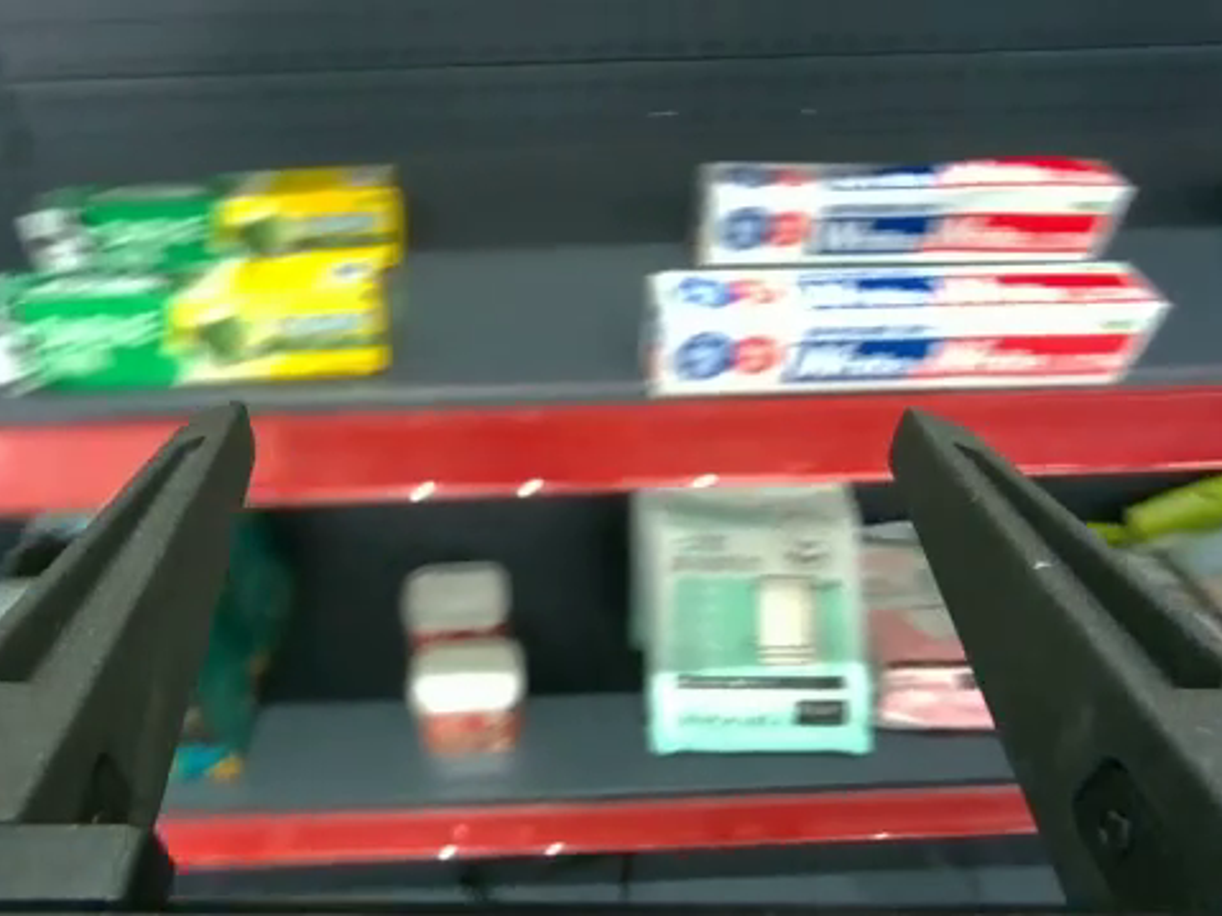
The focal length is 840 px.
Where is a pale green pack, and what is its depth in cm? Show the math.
Location: (751, 621)
Opposite edges: (633, 625), (863, 618)
Size in the image = √((863 − 633)² + (625 − 618)²) = 230 px
Actual size ≈ 18.2 cm
Depth = focal length × actual size ÷ size in the image = 840 × 18.2 ÷ 230 = 66.5 cm
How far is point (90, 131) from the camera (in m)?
0.56
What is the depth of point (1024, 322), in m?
0.34
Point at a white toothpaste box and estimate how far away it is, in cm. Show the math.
Location: (1006, 210)
Opposite edges: (699, 215), (1125, 208)
Size in the image = √((1125 − 699)² + (215 − 208)²) = 426 px
Actual size ≈ 21.8 cm
Depth = focal length × actual size ÷ size in the image = 840 × 21.8 ÷ 426 = 43.0 cm
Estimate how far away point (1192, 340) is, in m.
0.39
